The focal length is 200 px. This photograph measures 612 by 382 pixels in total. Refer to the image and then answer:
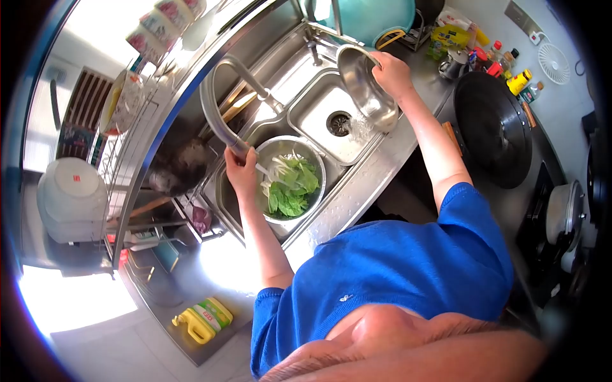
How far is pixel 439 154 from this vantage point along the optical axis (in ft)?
1.034

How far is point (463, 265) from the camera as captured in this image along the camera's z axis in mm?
154

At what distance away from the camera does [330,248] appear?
35.7cm

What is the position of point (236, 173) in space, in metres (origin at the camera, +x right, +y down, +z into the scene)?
(-0.149, -0.014, 0.416)

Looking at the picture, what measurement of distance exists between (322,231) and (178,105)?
20.39 inches

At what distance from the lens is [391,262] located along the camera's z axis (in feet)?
0.762

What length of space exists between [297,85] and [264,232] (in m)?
0.536

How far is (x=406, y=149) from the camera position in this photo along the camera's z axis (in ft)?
1.861

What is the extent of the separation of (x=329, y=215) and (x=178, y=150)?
0.486 m

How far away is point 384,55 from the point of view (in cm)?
33.3

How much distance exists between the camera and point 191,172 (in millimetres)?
498

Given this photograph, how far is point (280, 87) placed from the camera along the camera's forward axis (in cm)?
67.1

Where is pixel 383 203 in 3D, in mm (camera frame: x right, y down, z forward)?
(487, 152, 1133)

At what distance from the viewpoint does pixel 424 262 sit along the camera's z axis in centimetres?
19.4

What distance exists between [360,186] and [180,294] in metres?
0.842

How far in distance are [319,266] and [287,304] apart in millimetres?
88

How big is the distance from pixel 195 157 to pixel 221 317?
602mm

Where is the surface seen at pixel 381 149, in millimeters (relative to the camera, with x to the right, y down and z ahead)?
(244, -95, 585)
